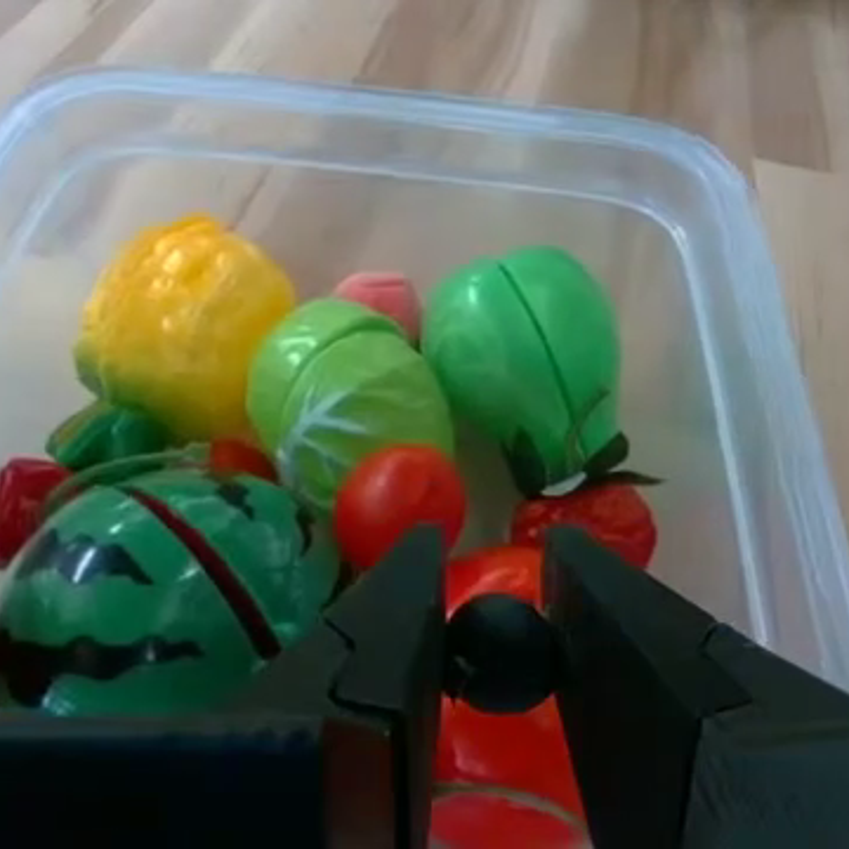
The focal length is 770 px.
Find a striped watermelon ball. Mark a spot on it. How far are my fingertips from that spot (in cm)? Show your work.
Where the fingertips would meet: pixel (508, 566), depth ~ 11.0 cm
Striped watermelon ball: pixel (161, 593), depth ~ 10.9 cm
Forward = object depth - fingertip depth = 10.9 - 11.0 = -0.1 cm
Right of the fingertips ~ -5.0 cm
Down from the fingertips ~ 0.4 cm
Distance = sqrt(forward**2 + right**2 + down**2) = sqrt((-0.1)**2 + (-5.0)**2 + 0.4**2) = 5.0 cm
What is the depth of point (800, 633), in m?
0.182
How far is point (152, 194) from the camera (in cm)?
25.9
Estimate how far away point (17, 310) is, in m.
0.223
